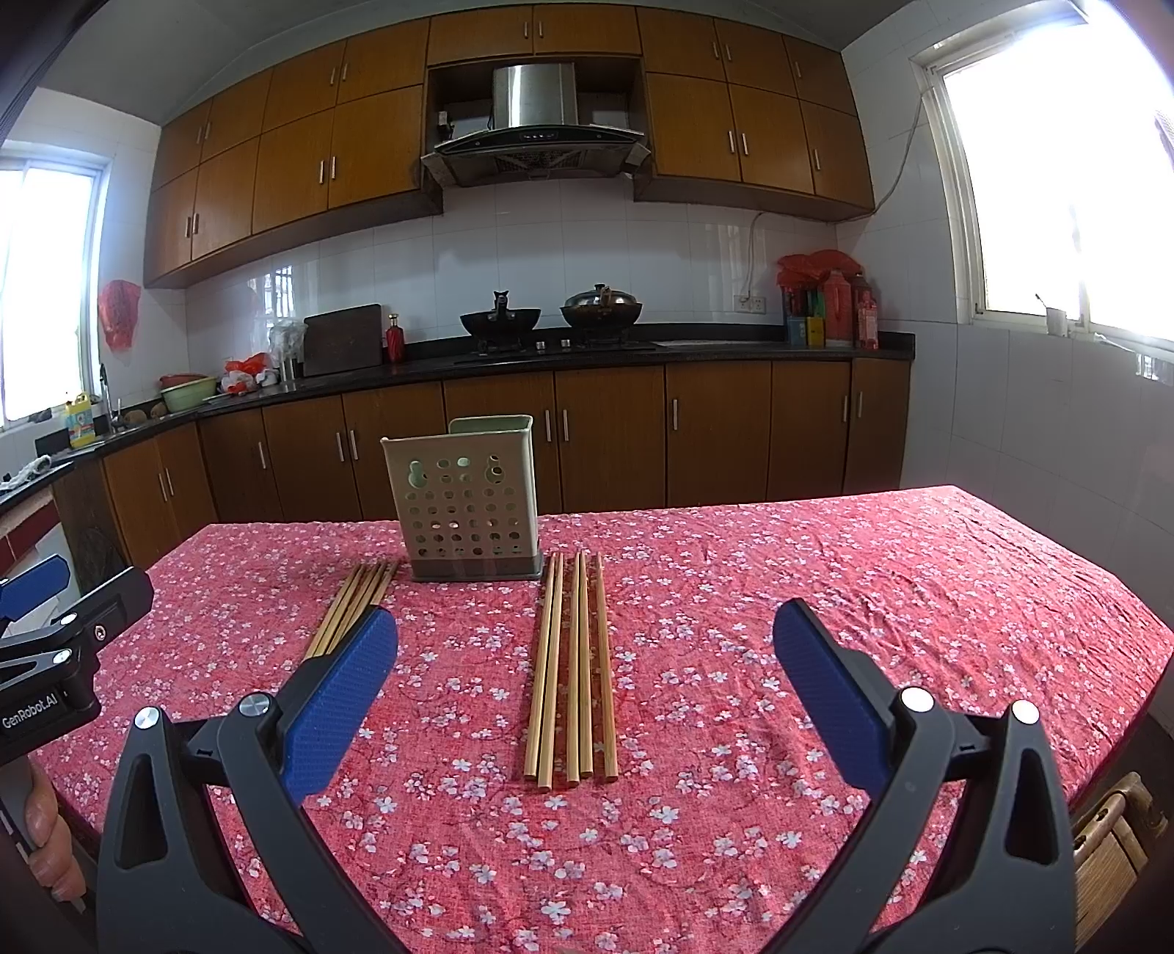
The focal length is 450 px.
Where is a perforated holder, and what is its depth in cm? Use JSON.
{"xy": [462, 488], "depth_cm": 38.7}
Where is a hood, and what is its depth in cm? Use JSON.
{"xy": [536, 137], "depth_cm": 133.1}
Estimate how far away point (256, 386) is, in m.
1.77
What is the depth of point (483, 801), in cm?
19.1
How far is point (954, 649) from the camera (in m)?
0.25
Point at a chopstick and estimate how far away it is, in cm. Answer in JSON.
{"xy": [548, 584], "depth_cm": 40.1}
